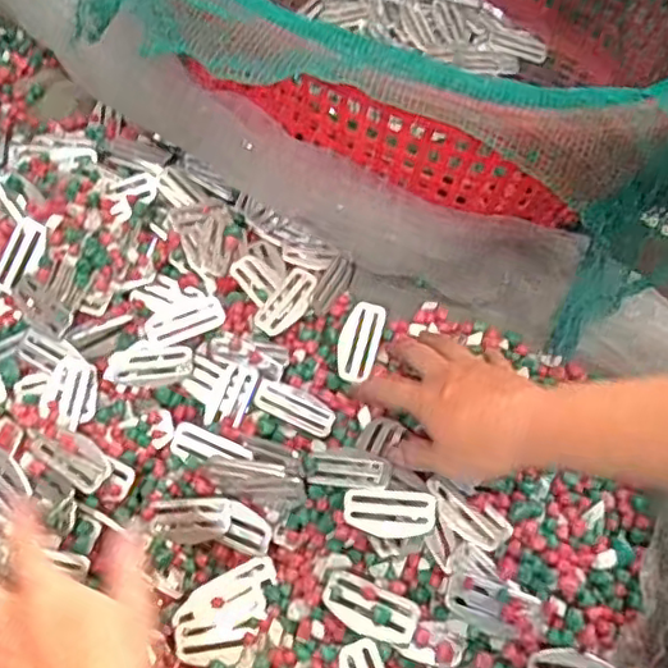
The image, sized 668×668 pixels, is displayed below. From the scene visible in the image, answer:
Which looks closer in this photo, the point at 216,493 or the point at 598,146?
the point at 598,146

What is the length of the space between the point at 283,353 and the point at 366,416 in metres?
0.079

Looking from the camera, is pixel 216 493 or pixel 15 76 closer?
pixel 216 493

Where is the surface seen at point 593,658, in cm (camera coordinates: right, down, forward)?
(15.7, 19.6, 46.5)

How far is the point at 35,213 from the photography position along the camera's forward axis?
1.783 feet

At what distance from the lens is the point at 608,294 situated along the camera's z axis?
0.566 metres

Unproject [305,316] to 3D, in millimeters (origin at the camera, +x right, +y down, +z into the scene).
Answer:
(-23, -14, 571)

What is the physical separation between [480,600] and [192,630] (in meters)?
0.182

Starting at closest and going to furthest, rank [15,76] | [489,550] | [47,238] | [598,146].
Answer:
1. [598,146]
2. [489,550]
3. [47,238]
4. [15,76]

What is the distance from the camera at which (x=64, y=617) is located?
1.188 ft

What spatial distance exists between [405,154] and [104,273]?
0.244m

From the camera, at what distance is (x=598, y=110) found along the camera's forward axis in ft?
1.410

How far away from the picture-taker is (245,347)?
1.754 feet

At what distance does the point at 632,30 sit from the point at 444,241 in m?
0.309

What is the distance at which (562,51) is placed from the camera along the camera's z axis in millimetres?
736

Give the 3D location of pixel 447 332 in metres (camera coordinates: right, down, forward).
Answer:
(0.089, -0.002, 0.579)

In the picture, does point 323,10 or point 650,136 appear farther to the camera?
point 323,10

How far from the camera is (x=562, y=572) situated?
1.575 ft

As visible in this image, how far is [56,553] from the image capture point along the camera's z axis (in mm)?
466

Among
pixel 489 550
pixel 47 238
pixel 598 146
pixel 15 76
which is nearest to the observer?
pixel 598 146

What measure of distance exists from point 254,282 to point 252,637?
9.86 inches

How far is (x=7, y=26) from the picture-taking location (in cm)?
69.0

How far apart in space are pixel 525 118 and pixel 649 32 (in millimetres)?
326
